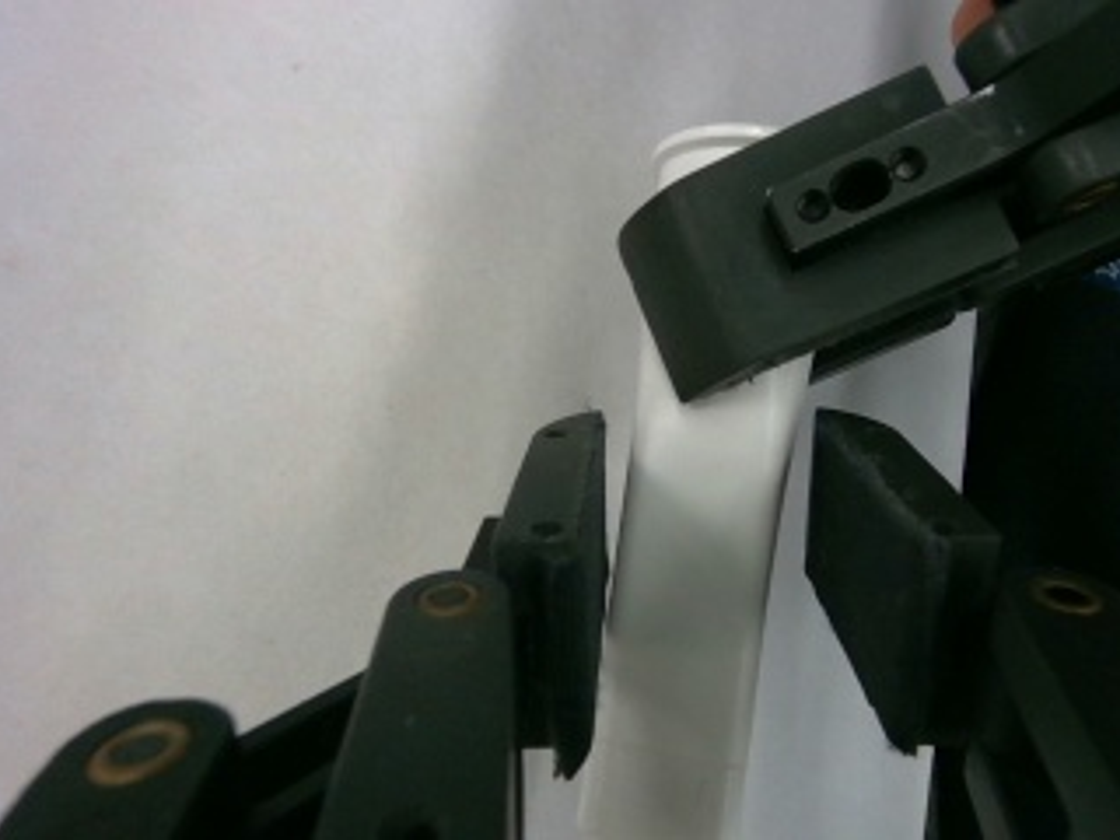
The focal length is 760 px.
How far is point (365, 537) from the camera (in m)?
0.135
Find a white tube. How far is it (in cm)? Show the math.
Location: (712, 446)
Endpoints: (613, 584), (763, 603)
Size in the image = sqrt((763 - 613)^2 + (603 - 584)^2) = 151 px
Real size: about 1.9 cm
Distance = focal length * real size / size in the image = 760 * 1.9 / 151 = 9.6 cm
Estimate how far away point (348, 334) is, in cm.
13.9
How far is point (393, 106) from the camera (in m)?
0.148
